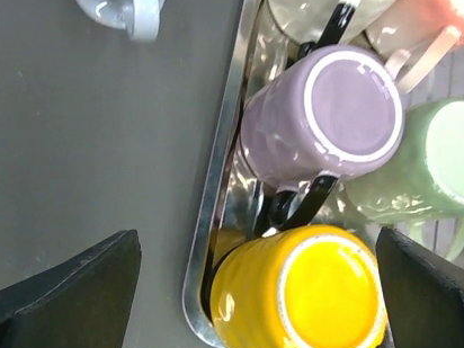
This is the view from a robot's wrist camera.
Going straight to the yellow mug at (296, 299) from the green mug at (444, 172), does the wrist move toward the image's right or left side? left
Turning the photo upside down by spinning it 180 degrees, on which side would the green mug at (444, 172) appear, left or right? left
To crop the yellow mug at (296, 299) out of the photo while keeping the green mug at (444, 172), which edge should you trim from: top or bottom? bottom
